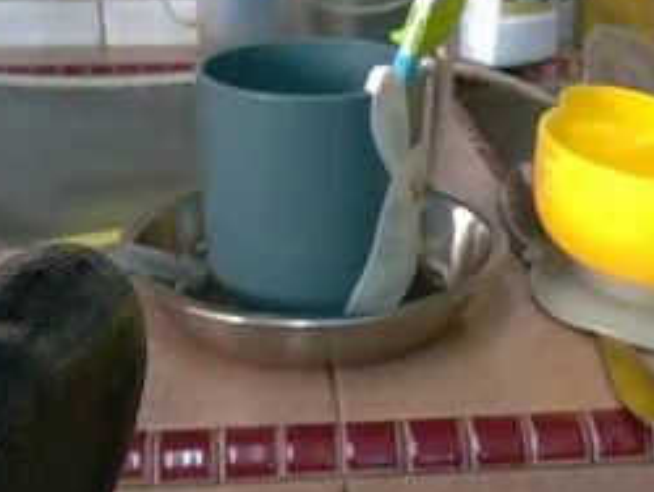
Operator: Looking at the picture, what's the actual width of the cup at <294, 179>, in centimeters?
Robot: ~6.3 centimeters
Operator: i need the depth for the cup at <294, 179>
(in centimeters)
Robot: ~34.1 centimeters
